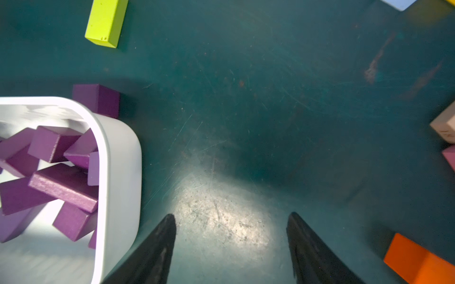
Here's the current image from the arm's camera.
Along the gripper's pointing direction, would the purple brick @ 60,180 lie beyond a 0.96 inches advance? (Y/N)
Y
Operator check: the purple brick @ 60,180 left or right of TCP?
left
